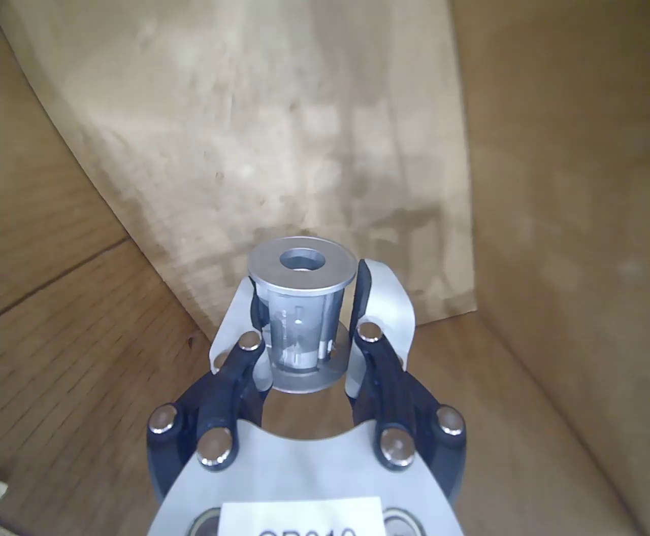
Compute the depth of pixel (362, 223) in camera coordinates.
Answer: Around 0.167m.
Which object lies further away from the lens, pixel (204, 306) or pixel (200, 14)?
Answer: Pixel (204, 306), I'd say.
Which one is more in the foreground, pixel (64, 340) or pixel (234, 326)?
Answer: Pixel (234, 326) is closer to the camera.
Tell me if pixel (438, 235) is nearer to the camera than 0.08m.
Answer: No.
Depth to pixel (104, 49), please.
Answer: Roughly 0.118m from the viewpoint.
